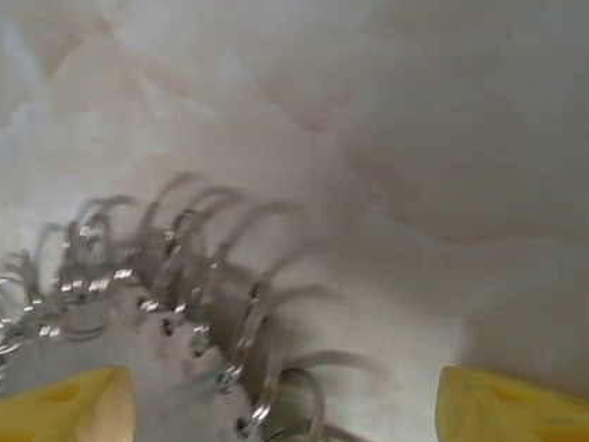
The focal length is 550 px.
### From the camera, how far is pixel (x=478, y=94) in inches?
3.5 inches

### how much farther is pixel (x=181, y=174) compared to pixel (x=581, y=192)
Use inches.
1.8 inches

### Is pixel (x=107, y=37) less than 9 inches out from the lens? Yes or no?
Yes

